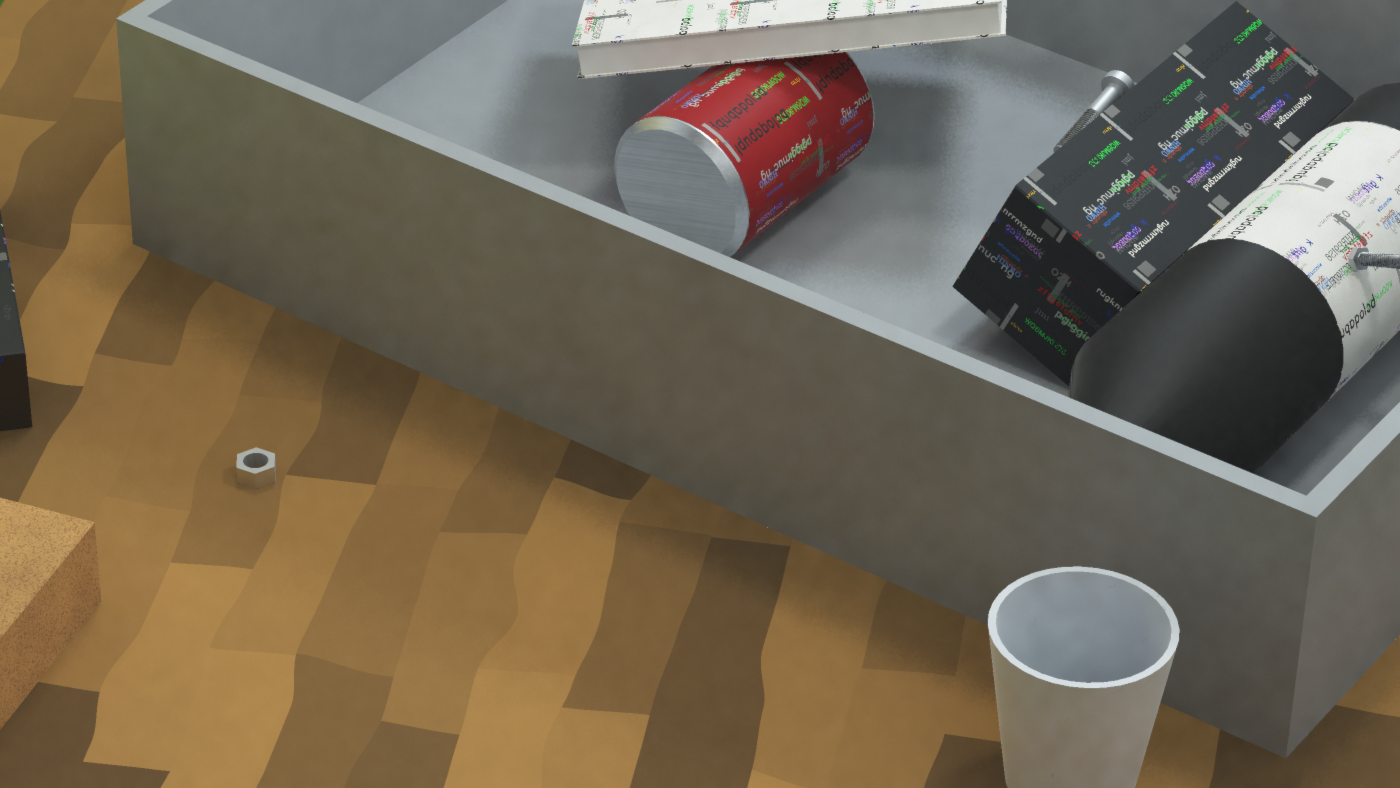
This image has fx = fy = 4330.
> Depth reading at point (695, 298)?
1.77m or so.
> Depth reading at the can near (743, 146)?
1.93m or so.
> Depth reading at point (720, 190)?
1.93m or so.
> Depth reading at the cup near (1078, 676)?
1.69m or so.
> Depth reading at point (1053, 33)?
2.11m or so.
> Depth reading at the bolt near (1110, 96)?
1.93m or so.
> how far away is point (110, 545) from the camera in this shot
It's roughly 1.80m from the lens.
